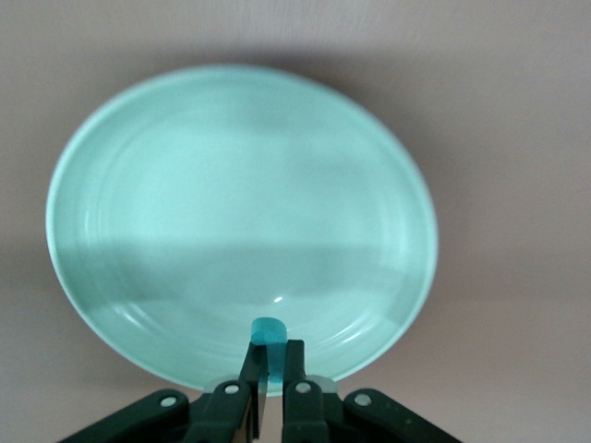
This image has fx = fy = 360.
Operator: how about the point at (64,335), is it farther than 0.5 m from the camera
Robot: no
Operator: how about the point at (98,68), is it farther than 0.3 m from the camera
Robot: no
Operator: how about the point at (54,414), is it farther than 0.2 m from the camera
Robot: yes
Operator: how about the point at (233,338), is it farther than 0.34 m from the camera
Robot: no
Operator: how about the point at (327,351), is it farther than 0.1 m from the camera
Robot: yes
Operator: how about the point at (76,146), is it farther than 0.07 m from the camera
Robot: yes
